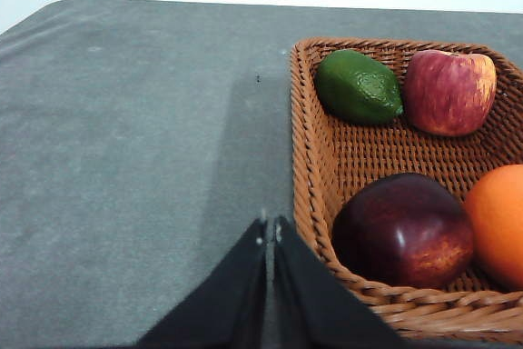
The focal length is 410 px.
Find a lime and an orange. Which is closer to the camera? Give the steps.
Lime: at (358, 87), depth ≈ 34.4 cm
Orange: at (509, 203), depth ≈ 21.2 cm
Comparison: 21.2 < 34.4
Closer to the camera: orange
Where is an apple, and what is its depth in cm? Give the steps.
Position in the image: (448, 90)
Edges: (445, 135), (452, 53)
Span in the image = √((452 - 445)² + (135 - 53)²) = 82 px
Real span ≈ 6.6 cm
Distance from the camera = focal length × real span / span in the image = 410 × 6.6 / 82 = 33.0 cm
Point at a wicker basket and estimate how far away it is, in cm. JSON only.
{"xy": [338, 155], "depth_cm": 33.4}
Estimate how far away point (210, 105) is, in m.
0.418
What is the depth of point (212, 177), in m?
0.324
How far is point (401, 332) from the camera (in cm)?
16.1
